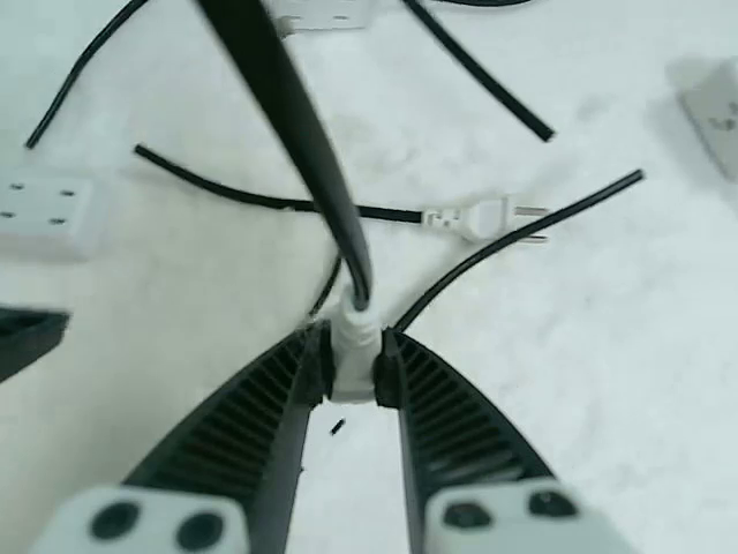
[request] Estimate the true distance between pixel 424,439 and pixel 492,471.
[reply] Approximately 1.4 centimetres.
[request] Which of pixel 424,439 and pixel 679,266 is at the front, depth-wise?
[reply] Pixel 424,439, I think.
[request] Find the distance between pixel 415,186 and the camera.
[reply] Around 23.2 centimetres.
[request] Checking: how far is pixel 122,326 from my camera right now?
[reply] 21.4 centimetres, roughly.
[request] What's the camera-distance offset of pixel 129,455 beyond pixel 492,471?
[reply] Roughly 11.7 centimetres.
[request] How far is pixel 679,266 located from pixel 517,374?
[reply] My estimate is 8.7 centimetres.
